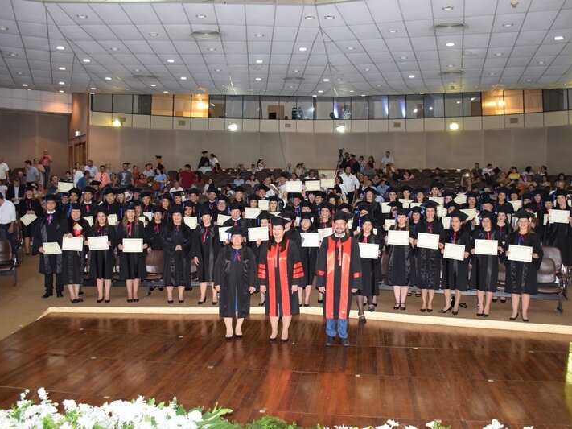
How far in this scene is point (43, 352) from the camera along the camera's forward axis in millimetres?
8286

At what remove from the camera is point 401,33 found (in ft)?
52.0

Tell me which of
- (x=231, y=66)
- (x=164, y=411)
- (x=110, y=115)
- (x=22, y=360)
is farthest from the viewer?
(x=110, y=115)

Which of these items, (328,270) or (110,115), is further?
(110,115)

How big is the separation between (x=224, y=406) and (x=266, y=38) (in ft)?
40.5

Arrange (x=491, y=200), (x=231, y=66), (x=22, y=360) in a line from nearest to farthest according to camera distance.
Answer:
(x=22, y=360) < (x=491, y=200) < (x=231, y=66)

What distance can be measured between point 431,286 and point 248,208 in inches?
166

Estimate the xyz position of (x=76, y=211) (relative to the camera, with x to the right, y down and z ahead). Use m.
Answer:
(-3.85, -0.06, 10.78)

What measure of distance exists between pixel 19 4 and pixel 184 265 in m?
7.82

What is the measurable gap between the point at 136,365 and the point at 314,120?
24.1m

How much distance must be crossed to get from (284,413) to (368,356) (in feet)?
7.41

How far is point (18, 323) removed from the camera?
9868 mm

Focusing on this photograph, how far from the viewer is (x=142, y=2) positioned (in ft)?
44.2

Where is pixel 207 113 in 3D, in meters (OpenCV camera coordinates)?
(-4.05, -5.22, 30.28)

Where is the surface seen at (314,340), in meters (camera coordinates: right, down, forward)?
(0.43, 1.94, 8.99)

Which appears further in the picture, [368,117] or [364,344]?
[368,117]

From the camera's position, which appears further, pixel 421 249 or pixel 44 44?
pixel 44 44

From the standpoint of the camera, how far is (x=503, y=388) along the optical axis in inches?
273

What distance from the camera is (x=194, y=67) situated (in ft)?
67.3

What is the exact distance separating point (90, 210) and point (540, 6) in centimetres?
1111

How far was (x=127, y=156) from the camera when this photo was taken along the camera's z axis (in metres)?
29.1

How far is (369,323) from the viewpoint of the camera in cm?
988

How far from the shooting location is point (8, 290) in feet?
38.5
